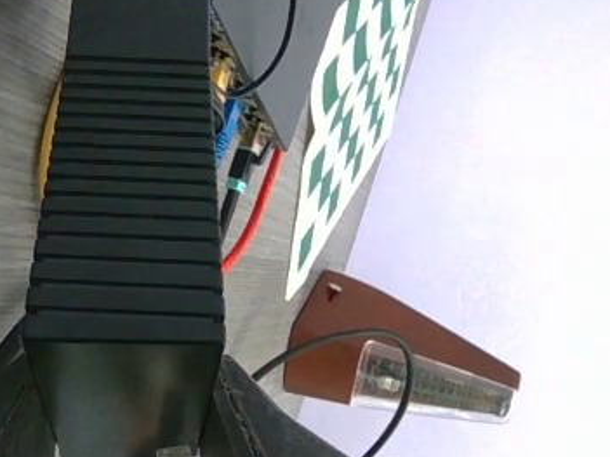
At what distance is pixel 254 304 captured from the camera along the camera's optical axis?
54.3 cm

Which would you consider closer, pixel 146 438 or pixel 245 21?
pixel 146 438

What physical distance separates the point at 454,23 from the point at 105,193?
875 millimetres

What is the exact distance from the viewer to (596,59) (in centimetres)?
90.5

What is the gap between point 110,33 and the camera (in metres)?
0.130

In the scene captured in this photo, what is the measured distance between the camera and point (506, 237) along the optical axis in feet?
2.963

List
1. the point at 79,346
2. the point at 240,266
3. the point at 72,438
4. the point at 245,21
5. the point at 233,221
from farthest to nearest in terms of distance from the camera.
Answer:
1. the point at 240,266
2. the point at 233,221
3. the point at 245,21
4. the point at 72,438
5. the point at 79,346

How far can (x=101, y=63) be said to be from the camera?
126mm

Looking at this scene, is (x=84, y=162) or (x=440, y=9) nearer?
(x=84, y=162)

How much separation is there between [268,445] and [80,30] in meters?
0.081

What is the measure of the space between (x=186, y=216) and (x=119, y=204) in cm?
1.0

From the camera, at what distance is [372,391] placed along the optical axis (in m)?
0.725

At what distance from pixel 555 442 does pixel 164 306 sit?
854mm

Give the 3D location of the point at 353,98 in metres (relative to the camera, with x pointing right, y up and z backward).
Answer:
(0.036, 0.108, -0.656)

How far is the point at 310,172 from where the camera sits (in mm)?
583

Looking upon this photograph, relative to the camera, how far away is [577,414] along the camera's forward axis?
874mm

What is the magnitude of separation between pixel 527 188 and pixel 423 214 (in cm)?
11.2

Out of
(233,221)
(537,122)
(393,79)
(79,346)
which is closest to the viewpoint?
(79,346)

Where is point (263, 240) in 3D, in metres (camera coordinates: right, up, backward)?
(-0.030, -0.009, -0.520)

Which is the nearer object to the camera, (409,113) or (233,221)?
(233,221)

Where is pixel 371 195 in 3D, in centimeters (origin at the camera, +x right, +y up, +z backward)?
(7.2, 3.8, -92.9)

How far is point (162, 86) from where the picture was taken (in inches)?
4.95

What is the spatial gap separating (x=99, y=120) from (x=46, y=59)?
0.116 metres
